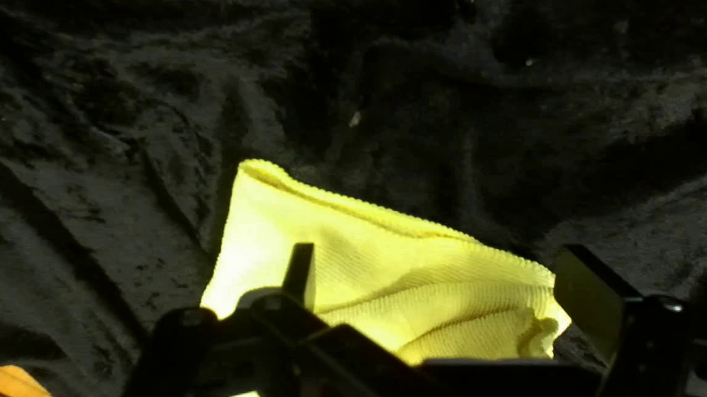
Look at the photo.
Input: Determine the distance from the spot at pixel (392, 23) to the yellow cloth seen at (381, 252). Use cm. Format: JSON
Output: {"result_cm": 8.5}
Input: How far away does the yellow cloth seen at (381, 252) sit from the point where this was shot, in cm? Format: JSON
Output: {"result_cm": 17.8}
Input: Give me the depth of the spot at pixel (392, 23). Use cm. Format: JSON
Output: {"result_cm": 14.7}
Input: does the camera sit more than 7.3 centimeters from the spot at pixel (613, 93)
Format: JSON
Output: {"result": true}
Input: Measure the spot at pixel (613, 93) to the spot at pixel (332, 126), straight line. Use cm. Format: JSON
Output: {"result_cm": 10.0}
